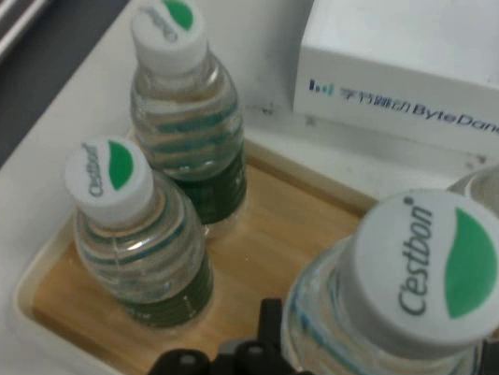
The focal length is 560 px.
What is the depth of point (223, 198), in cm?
34.6
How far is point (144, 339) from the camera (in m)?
0.381
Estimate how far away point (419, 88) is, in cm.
38.0
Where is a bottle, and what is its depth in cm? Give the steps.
Pixel: (140, 243)
Edges: (91, 274), (179, 191)
Span in pixels = sqrt((179 - 91)^2 + (274 - 191)^2) = 121 px
Actual span ≈ 5.8 cm
Depth = focal length * actual span / span in pixels = 560 * 5.8 / 121 = 26.8 cm
